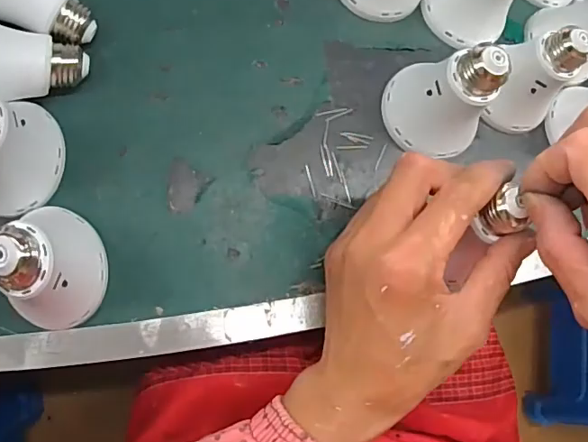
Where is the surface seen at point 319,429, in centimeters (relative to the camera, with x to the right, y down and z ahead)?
(0.8, 10.1, 25.9)

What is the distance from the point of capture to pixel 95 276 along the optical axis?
0.960ft

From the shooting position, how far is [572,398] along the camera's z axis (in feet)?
3.274

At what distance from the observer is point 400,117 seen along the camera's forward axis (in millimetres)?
336

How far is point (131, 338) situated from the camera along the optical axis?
0.301 metres

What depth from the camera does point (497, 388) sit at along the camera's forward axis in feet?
1.605

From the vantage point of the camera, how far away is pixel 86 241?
29.4 centimetres

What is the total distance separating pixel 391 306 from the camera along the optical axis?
0.239 meters

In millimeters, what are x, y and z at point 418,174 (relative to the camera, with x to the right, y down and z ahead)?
(59, -22, 256)

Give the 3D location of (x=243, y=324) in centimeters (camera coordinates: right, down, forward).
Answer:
(-3.0, 5.8, 30.8)

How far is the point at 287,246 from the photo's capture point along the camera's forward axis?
0.321 metres

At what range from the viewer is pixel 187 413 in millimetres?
424
